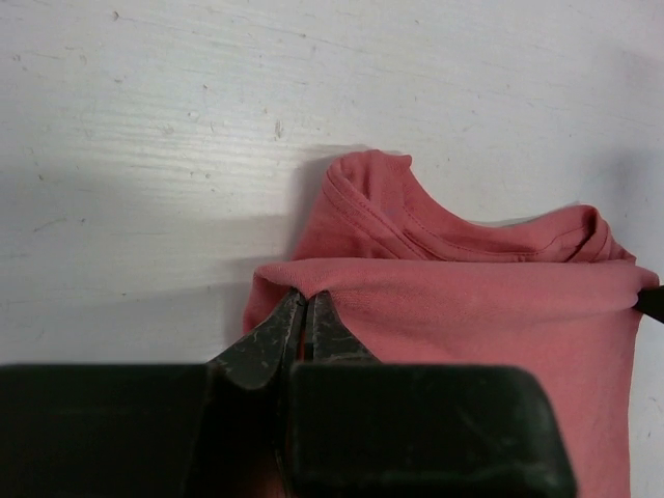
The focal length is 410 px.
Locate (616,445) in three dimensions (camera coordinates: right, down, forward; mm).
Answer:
(223, 147, 307)

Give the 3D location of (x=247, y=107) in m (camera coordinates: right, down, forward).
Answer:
(-0.031, -0.059, 0.165)

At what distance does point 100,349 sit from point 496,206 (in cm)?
21.8

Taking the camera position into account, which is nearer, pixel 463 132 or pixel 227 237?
pixel 227 237

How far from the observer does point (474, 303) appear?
8.62 inches

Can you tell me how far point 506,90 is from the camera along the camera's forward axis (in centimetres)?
23.4

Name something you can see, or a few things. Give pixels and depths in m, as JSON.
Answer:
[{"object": "rose t-shirt", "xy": [467, 322], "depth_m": 0.226}]

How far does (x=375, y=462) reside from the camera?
0.030 m

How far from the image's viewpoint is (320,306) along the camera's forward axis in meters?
0.122

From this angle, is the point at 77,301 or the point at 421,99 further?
the point at 421,99

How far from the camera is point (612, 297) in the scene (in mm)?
274

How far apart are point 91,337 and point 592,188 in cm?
32.1

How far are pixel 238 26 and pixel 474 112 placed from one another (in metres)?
0.135

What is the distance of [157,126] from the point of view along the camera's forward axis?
0.151m

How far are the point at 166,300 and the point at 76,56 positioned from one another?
0.091 metres

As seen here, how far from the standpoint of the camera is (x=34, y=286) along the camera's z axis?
139mm

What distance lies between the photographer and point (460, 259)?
0.225m
